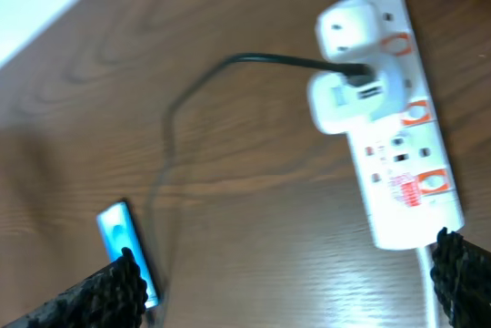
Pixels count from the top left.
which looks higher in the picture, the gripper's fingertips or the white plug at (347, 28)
The white plug at (347, 28)

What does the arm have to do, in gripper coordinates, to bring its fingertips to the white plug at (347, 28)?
56 millimeters to the right / 71 millimeters up / 191 millimeters forward

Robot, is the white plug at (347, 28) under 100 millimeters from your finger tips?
No

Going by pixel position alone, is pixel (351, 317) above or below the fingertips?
Below

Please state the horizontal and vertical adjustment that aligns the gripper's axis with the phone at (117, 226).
238 millimeters to the left / 194 millimeters down

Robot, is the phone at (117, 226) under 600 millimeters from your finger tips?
Yes

